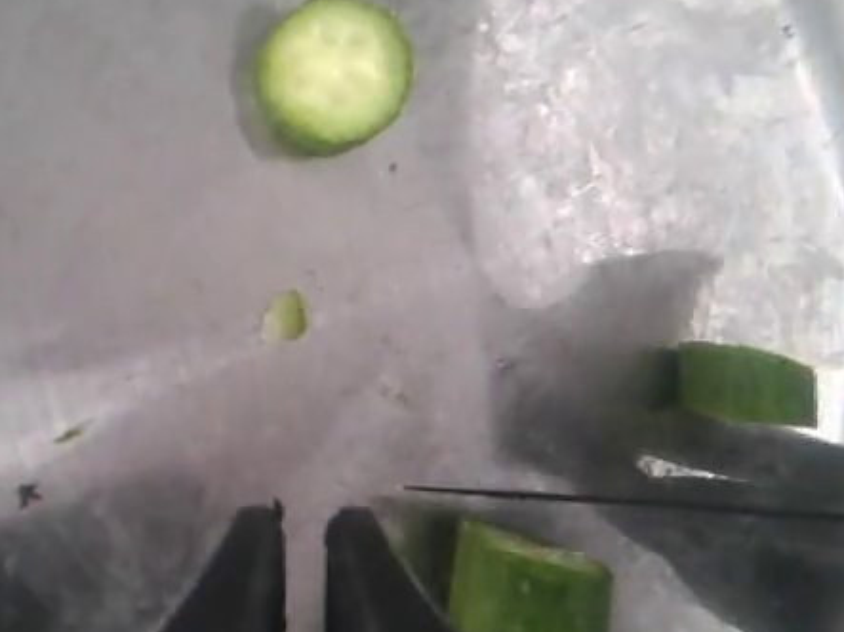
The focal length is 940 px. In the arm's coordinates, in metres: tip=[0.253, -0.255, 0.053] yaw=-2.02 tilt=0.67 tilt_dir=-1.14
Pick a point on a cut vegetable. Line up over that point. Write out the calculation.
Cut vegetable: pixel (530, 619)
Going straight down, the gripper lands at: (236, 558)
Offset right in the picture ≈ 0.036 m
Offset up in the picture ≈ -0.008 m
Picture right, in the arm's axes = (cos(yaw), sin(yaw)) = (cos(-2.02), sin(-2.02)) = (-0.434, -0.901)
Picture up, in the arm's axes = (-sin(yaw), cos(yaw)) = (0.901, -0.434)
Move = offset right * picture right + offset up * picture up = 0.036 * (-0.434, -0.901) + (-0.008) * (0.901, -0.434) = (-0.023, -0.029) m
New position = tip + move = (0.253, -0.255) + (-0.023, -0.029) = (0.230, -0.284) m
Distance to move = sqrt((-0.023)^2 + (-0.029)^2) = 0.037 m
Already lined up (within 0.02 m)? 0.037 >= 0.02, so no
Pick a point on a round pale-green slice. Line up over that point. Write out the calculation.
Round pale-green slice: pixel (334, 73)
Going straight down, the gripper lands at: (236, 558)
Offset right in the picture ≈ 0.007 m
Offset up in the picture ≈ 0.071 m
Picture right, in the arm's axes = (cos(yaw), sin(yaw)) = (cos(-2.02), sin(-2.02)) = (-0.434, -0.901)
Picture up, in the arm's axes = (-sin(yaw), cos(yaw)) = (0.901, -0.434)
Move = offset right * picture right + offset up * picture up = 0.007 * (-0.434, -0.901) + 0.071 * (0.901, -0.434) = (0.061, -0.037) m
New position = tip + move = (0.253, -0.255) + (0.061, -0.037) = (0.314, -0.292) m
Distance to move = sqrt(0.061^2 + (-0.037)^2) = 0.071 m
Already lined up (within 0.02 m)? 0.071 >= 0.02, so no
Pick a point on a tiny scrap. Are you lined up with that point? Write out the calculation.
Tiny scrap: pixel (282, 313)
Going straight down, the gripper lands at: (236, 558)
Offset right in the picture ≈ 0.007 m
Offset up in the picture ≈ 0.038 m
Picture right, in the arm's axes = (cos(yaw), sin(yaw)) = (cos(-2.02), sin(-2.02)) = (-0.434, -0.901)
Picture up, in the arm's axes = (-sin(yaw), cos(yaw)) = (0.901, -0.434)
Move = offset right * picture right + offset up * picture up = 0.007 * (-0.434, -0.901) + 0.038 * (0.901, -0.434) = (0.031, -0.023) m
New position = tip + move = (0.253, -0.255) + (0.031, -0.023) = (0.284, -0.278) m
Distance to move = sqrt(0.031^2 + (-0.023)^2) = 0.039 m
Lined up (within 0.02 m)? 0.039 >= 0.02, so no
